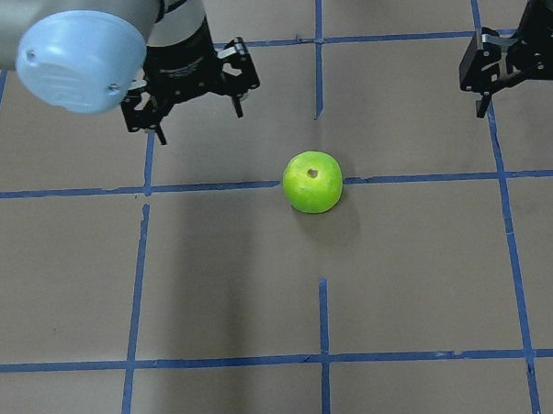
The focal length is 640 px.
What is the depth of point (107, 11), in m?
0.43
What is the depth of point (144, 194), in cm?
89.2
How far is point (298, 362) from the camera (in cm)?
78.4
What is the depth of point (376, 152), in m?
0.90
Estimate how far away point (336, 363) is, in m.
0.78
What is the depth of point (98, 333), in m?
0.81
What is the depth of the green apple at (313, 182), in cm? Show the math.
Actual size ≈ 7.9 cm
Opposite edges: (282, 182), (344, 182)
Size in the image = 344 - 282 = 62 px
Depth = focal length · actual size / size in the image = 640 · 7.9 / 62 = 81.5 cm
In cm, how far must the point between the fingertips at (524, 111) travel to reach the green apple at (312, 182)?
28.0
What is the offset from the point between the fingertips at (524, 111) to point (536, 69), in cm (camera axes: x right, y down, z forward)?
-1.9, -2.6, -8.5
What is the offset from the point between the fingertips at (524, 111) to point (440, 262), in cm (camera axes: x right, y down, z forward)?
-4.9, 17.3, 17.8
